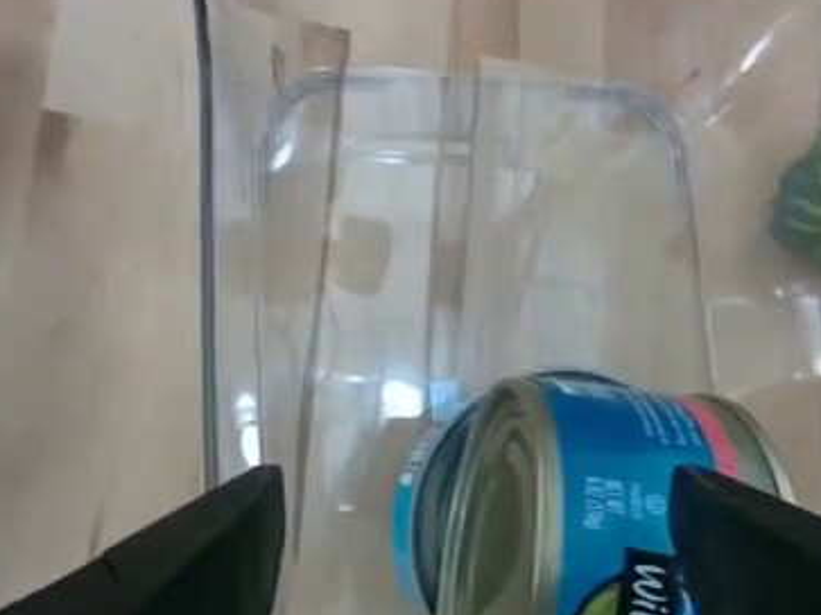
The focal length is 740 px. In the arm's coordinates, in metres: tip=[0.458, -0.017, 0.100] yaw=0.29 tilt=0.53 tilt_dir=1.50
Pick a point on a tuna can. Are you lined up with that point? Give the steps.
Tuna can: at (580, 573)
Spot straight below the gripper: (377, 482)
Offset right in the image ≈ 0.015 m
Offset up in the image ≈ -0.012 m
Image right, in the arm's axes = (cos(yaw), sin(yaw)) = (cos(0.29), sin(0.29)) = (0.958, 0.286)
Image up, in the arm's axes = (-sin(yaw), cos(yaw)) = (-0.286, 0.958)
Move = offset right × image right + offset up × image up = 0.015 × (0.958, 0.286) + (-0.012) × (-0.286, 0.958) = (0.018, -0.007) m
Goal = tip + move = (0.458, -0.017) + (0.018, -0.007) = (0.476, -0.024) m
Length of the move = √(0.018² + (-0.007)²) = 0.019 m
Lined up (within 0.02 m)? 0.019 < 0.02, so yes
